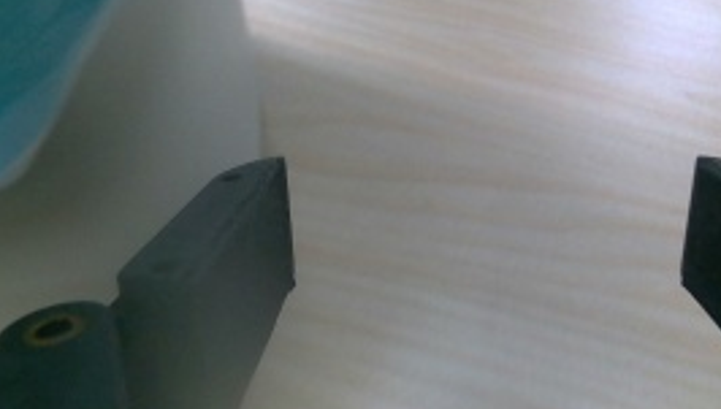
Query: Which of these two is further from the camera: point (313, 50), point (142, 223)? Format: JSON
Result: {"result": "point (313, 50)"}
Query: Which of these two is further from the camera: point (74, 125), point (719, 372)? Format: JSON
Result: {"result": "point (74, 125)"}
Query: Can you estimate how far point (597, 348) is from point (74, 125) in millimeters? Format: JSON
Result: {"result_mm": 185}
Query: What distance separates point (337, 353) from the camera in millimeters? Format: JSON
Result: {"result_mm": 170}
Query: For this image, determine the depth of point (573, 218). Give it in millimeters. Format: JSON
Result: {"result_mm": 188}
